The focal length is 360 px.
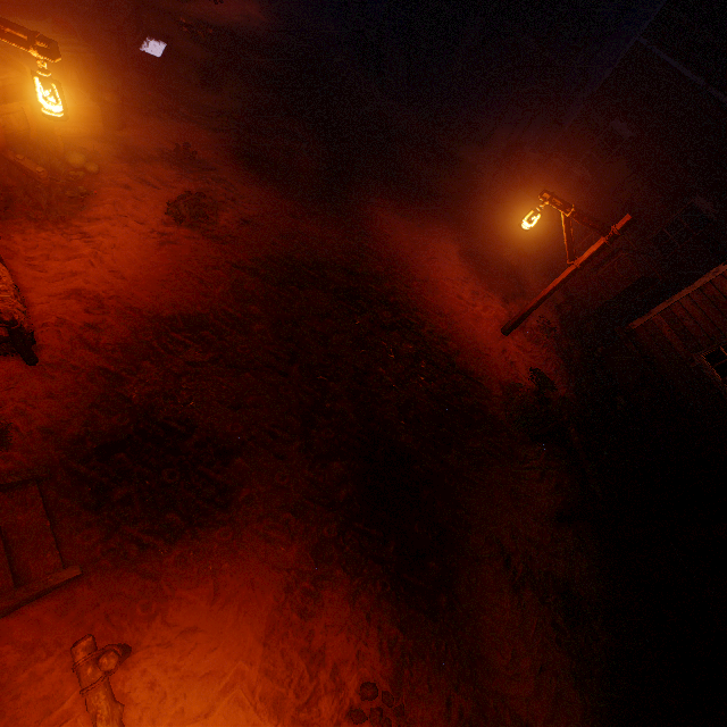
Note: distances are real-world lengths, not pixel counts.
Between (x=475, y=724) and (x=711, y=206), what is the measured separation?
1297 cm

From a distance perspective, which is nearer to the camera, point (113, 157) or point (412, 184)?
point (113, 157)

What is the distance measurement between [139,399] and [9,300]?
1907 mm

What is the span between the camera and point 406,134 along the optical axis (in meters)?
13.3

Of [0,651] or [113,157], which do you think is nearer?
[0,651]

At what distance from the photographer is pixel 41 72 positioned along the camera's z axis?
359 centimetres

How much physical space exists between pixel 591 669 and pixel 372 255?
330 inches

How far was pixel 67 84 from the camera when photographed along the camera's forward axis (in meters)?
6.96

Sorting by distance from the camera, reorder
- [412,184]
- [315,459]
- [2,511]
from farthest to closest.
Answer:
[412,184]
[315,459]
[2,511]

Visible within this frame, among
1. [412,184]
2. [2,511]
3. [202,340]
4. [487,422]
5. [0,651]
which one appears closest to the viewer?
[0,651]

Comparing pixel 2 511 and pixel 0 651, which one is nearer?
pixel 0 651

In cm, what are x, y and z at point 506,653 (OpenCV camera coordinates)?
(194, 395, 495)

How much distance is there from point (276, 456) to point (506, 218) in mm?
11520

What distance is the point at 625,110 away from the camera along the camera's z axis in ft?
38.4

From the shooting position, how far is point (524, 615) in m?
5.33

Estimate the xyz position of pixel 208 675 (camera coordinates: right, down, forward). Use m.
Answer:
(-1.61, 3.23, 3.77)

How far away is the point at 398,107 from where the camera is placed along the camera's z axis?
14430mm

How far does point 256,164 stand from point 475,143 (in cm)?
1094

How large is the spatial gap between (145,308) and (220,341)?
124 cm

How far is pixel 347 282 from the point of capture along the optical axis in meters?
7.81

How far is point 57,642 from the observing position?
349cm

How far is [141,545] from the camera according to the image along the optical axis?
4129mm

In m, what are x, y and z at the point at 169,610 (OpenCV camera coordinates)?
(-2.09, 2.66, 3.91)
